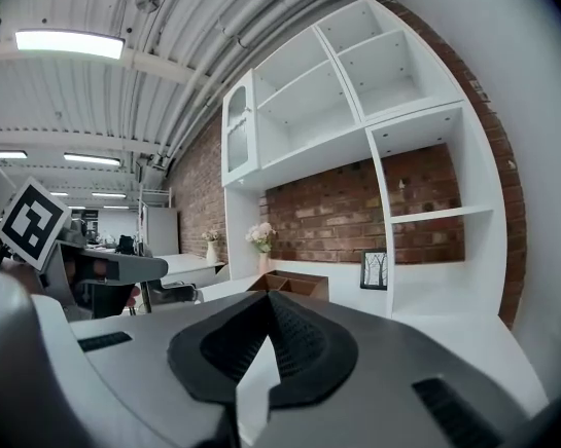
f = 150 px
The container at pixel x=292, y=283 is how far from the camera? roughly 41.9 cm
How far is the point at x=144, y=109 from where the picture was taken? roughly 152.8 cm
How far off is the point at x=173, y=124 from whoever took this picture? roughly 166.3 cm
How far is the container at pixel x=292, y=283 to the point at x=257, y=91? roughly 89.5 cm
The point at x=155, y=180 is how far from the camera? roughly 329.3 cm
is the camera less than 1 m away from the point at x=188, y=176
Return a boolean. false
